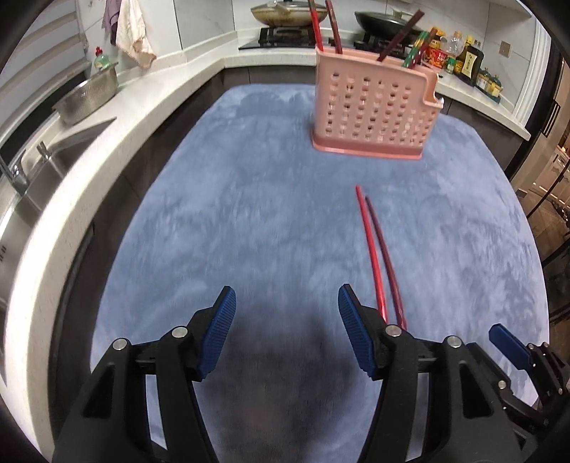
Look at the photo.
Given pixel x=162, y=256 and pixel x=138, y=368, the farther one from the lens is pixel x=162, y=256.
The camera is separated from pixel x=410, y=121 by 9.4 in.
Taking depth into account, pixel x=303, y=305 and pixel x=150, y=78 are 30.3 in apart.
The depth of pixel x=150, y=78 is 18.6 in.
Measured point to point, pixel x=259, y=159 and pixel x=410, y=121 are 8.7 in apart.
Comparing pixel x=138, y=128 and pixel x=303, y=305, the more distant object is pixel x=138, y=128.
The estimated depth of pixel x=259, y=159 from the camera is 11.5 in.
